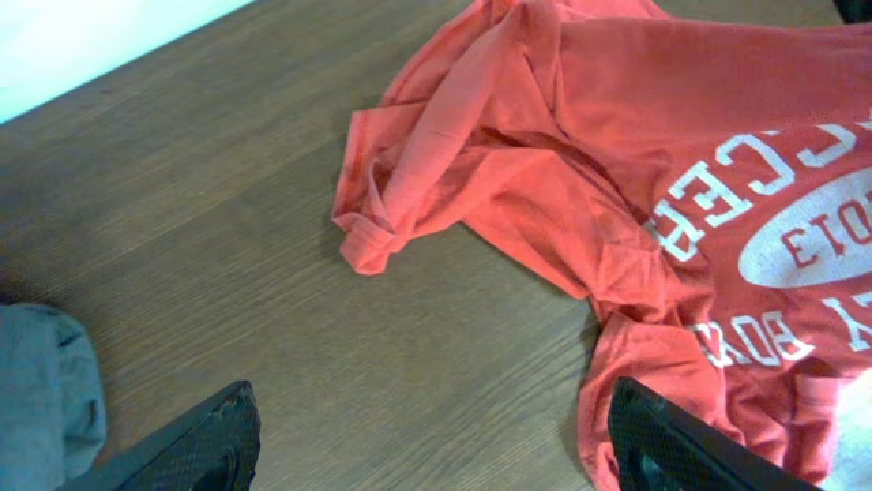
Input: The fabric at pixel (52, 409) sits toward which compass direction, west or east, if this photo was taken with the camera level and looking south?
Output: East.
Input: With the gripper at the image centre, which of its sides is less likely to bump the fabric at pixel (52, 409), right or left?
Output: Right.
